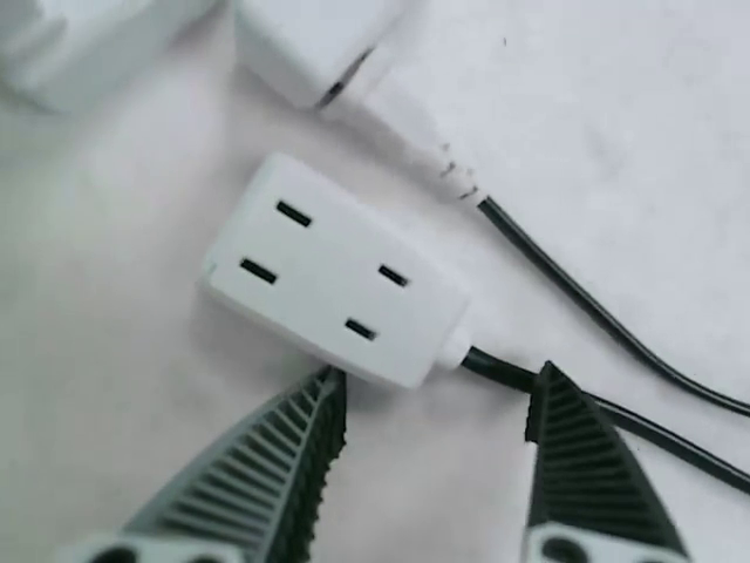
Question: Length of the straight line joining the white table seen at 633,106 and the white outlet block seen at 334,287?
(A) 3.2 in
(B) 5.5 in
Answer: A

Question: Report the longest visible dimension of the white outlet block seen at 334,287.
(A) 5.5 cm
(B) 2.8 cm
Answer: A

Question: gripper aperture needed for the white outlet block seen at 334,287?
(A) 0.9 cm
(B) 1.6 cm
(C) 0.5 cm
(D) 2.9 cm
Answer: D

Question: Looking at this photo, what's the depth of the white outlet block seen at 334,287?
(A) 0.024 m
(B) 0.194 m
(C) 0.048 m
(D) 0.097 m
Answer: D

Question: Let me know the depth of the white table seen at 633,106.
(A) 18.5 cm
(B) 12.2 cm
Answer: B

